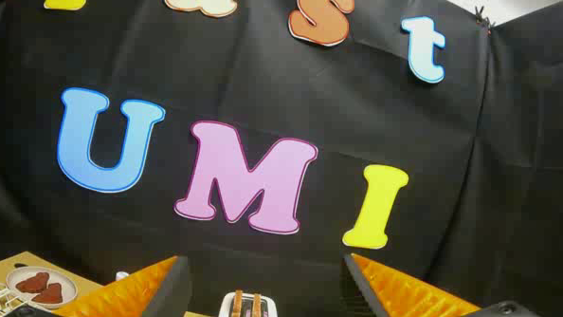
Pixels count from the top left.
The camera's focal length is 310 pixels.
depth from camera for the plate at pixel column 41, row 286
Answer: approximately 562mm
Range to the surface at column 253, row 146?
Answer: approximately 841mm
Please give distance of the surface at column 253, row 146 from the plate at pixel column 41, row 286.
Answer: approximately 756mm
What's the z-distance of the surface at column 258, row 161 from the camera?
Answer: approximately 843mm
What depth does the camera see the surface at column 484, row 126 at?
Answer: approximately 966mm
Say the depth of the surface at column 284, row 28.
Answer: approximately 851mm
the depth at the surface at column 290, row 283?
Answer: approximately 862mm
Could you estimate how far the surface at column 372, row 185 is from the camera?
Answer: approximately 899mm
